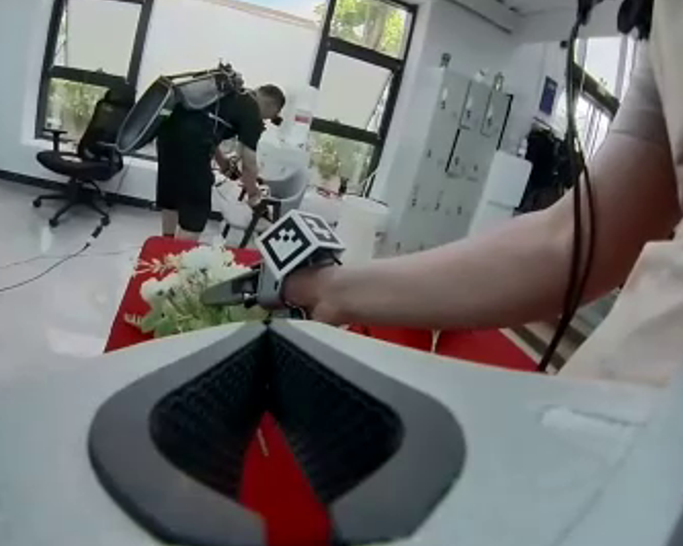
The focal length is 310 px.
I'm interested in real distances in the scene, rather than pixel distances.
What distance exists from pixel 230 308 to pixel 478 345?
1.718 feet

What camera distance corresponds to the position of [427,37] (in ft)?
8.112

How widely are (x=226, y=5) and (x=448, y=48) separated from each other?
226.8 cm

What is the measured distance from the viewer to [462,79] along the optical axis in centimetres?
239.5

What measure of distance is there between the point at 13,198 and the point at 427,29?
412.9 cm

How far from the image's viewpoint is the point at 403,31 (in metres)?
2.646

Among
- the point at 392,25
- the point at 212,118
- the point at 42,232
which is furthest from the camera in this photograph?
the point at 392,25

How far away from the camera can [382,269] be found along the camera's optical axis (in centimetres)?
35.3

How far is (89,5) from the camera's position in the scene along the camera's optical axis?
1.458 metres

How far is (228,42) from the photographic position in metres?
2.165

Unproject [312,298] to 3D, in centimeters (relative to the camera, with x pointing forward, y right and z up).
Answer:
(37.3, -3.3, -3.0)

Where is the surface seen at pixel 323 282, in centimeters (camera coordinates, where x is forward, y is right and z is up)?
(37.0, -2.1, -1.1)

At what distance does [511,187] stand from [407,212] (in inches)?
49.51

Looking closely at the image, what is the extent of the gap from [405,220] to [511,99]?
1654 millimetres

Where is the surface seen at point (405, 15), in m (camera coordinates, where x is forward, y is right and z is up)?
(2.551, 0.820, 2.587)

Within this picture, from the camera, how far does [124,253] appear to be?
1.807 metres

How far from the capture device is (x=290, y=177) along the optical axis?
205.8 centimetres

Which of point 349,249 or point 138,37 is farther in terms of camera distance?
point 138,37

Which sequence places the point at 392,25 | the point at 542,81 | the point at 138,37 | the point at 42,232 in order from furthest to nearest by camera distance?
the point at 542,81, the point at 392,25, the point at 138,37, the point at 42,232

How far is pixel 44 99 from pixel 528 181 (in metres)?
5.108

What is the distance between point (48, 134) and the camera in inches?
74.12

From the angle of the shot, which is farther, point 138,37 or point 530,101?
point 530,101

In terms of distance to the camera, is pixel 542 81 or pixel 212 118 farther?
pixel 542 81
